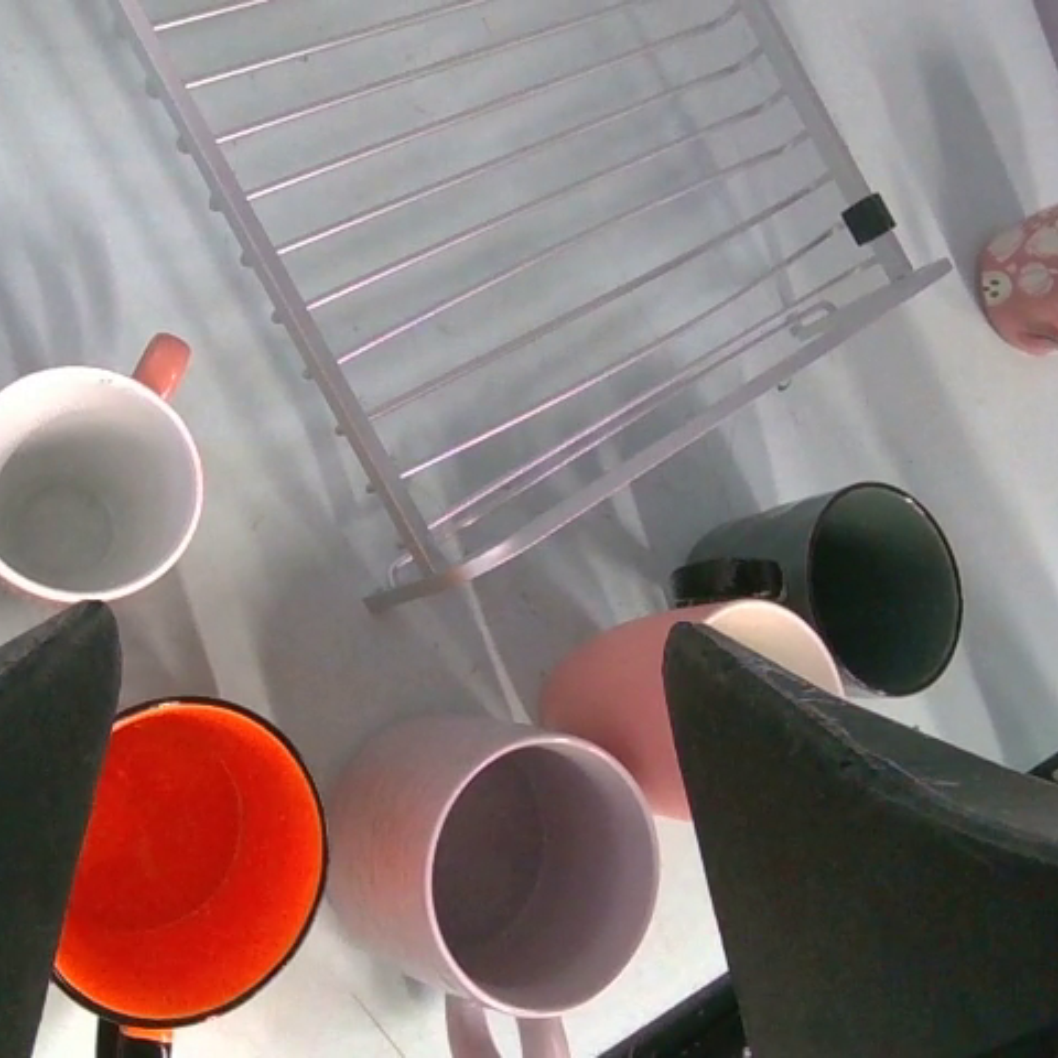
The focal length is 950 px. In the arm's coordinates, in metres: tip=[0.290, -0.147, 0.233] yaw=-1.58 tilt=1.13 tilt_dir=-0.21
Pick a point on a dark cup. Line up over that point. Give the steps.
Dark cup: at (843, 552)
Where the gripper would land: (156, 698)
Error right in the image: about 0.297 m
Error up in the image: about 0.068 m
Image right, in the arm's axes = (cos(yaw), sin(yaw)) = (cos(-1.58), sin(-1.58)) = (-0.009, -1.000)
Image up, in the arm's axes = (-sin(yaw), cos(yaw)) = (1.000, -0.009)
Move = error right * image right + error up * image up = 0.297 * (-0.009, -1.000) + 0.068 * (1.000, -0.009) = (0.065, -0.298) m
Goal = tip + move = (0.290, -0.147) + (0.065, -0.298) = (0.355, -0.445) m
Length of the move = sqrt(0.065^2 + (-0.298)^2) = 0.305 m
Lined up before moving (within 0.02 m)? 0.305 >= 0.02, so no
